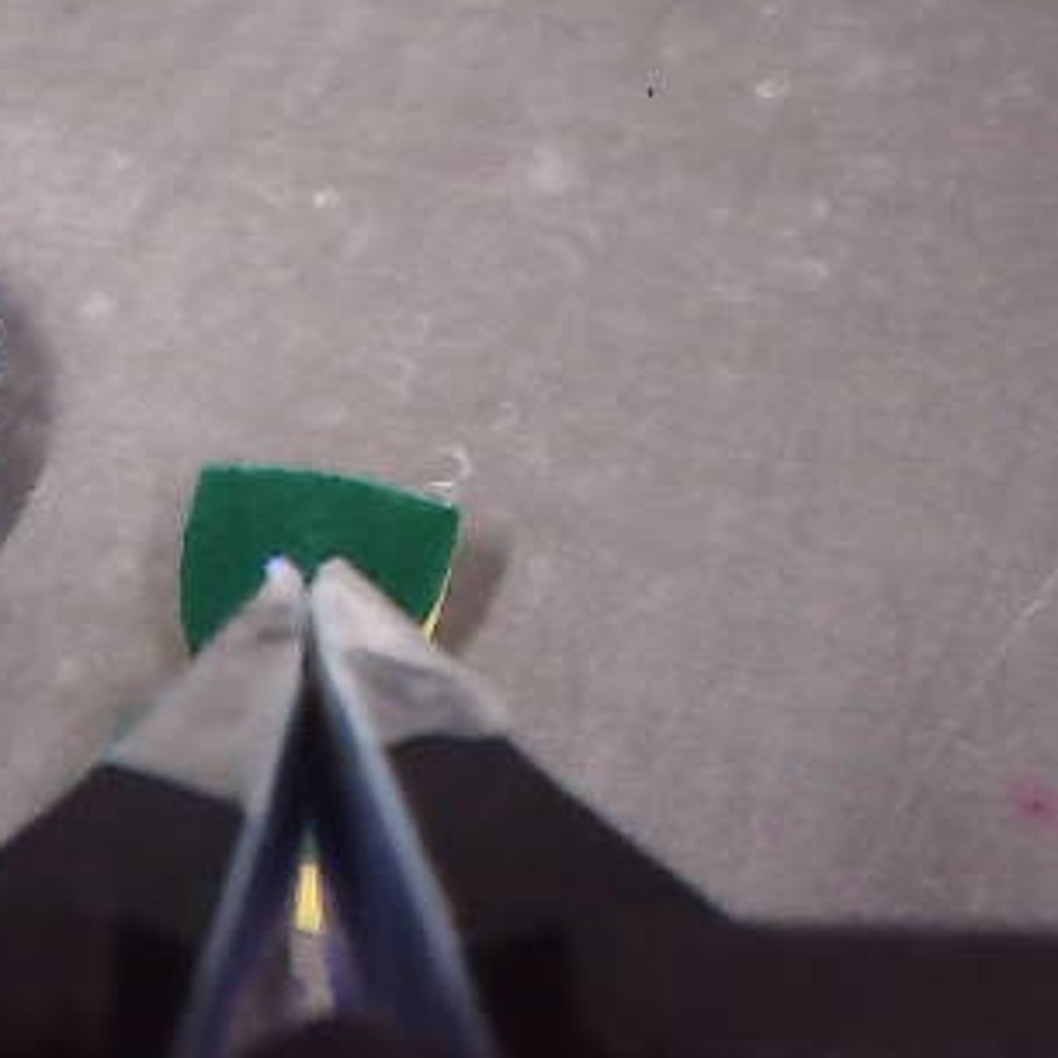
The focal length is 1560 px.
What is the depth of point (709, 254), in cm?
48.1
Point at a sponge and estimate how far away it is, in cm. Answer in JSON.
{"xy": [258, 511], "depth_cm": 37.7}
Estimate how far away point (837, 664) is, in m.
0.375
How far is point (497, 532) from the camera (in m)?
0.412
